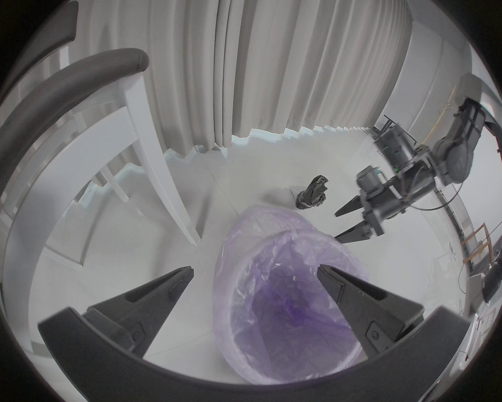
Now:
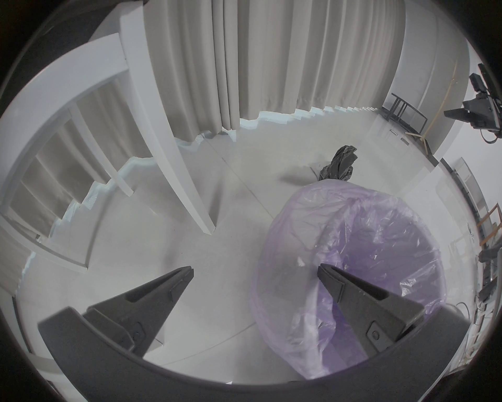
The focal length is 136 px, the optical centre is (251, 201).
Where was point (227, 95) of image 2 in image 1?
[222, 115]
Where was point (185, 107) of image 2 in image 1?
[182, 124]
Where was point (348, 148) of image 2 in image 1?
[321, 179]
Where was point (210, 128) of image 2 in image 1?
[203, 144]
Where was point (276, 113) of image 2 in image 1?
[267, 132]
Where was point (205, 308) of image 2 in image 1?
[188, 306]
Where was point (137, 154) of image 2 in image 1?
[133, 161]
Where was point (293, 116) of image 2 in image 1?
[282, 136]
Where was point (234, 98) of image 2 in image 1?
[227, 118]
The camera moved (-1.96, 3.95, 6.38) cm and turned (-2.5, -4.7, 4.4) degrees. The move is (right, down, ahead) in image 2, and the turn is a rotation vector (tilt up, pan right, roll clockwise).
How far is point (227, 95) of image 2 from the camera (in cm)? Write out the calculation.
In image 1: (222, 115)
Lens distortion: too large to triangulate
Depth by eye ≈ 47.4 cm
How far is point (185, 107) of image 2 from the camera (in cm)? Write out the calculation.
In image 1: (182, 124)
Lens distortion: too large to triangulate
Depth by eye ≈ 44.0 cm
